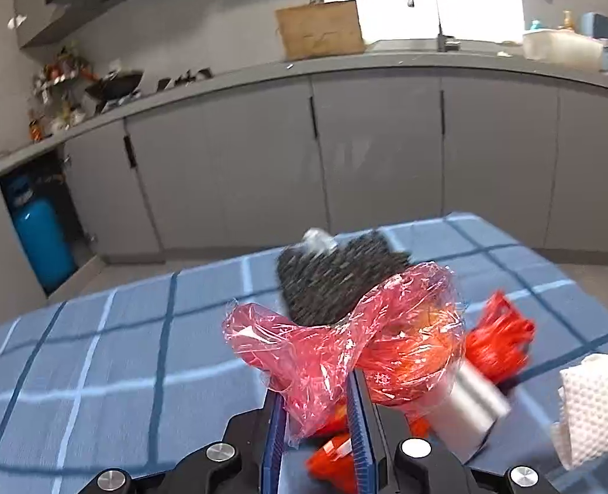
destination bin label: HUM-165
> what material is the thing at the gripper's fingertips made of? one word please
plastic
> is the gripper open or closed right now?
partly open
> how far behind the crumpled pink plastic wrapper located at <346, 330>, depth-wise, is the spot at <173, 17>? A rough figure will do.
~148 cm.
> depth from camera for the blue gas cylinder located at <42, 242>
A rough figure will do.
~145 cm.
> Is the spot at <41, 331> nearer the camera than the spot located at <469, 407> is? (yes/no)
No.
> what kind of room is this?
it looks like a kitchen, with a long counter and a stove area in the background.
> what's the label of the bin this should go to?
it should go to the bin labelled HUM-165.
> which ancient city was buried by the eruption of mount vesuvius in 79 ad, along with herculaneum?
pompeii
